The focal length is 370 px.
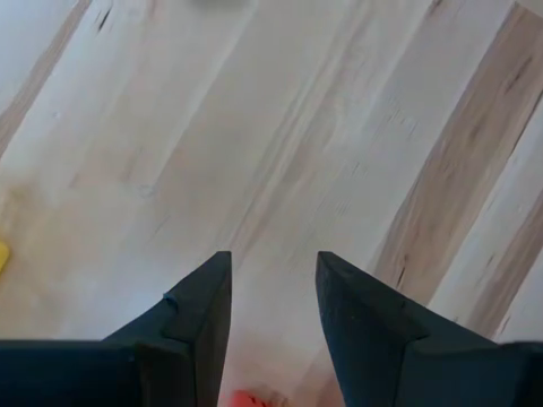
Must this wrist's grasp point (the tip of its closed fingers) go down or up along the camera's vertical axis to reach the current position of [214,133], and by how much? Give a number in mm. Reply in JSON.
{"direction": "up", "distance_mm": 62}

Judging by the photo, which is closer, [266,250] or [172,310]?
[172,310]

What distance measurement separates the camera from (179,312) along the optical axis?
6.7 cm

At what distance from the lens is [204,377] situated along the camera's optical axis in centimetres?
6.4

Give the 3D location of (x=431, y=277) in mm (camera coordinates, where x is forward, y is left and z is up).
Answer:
(228, -97, -45)

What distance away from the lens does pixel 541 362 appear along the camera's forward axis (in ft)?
0.126

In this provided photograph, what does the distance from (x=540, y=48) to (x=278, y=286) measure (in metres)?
0.218

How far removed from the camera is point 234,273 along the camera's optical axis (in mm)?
218

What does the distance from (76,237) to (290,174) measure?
0.439 feet

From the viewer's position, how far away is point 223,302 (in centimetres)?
8.2

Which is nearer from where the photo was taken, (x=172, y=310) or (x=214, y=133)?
(x=172, y=310)

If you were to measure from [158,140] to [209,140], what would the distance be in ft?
0.100

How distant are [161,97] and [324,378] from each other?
195mm

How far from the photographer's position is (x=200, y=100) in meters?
0.220

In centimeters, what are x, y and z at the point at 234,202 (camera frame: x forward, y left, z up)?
(22.0, 2.2, 0.0)

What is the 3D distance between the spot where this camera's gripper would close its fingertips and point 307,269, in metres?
0.116

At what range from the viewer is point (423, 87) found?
231 millimetres

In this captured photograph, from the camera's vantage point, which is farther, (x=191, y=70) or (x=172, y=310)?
(x=191, y=70)

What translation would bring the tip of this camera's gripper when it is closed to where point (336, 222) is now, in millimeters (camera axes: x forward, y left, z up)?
(115, -36, 9)

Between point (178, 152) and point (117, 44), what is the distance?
76 mm

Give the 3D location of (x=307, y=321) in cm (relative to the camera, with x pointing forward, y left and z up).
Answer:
(22.1, -2.1, -7.1)

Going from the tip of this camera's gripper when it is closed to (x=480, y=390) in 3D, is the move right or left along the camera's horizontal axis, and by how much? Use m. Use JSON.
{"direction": "right", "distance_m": 0.023}

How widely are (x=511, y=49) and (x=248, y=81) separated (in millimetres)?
164

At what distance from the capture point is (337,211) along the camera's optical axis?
0.737 feet

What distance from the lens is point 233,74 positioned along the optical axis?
0.222m
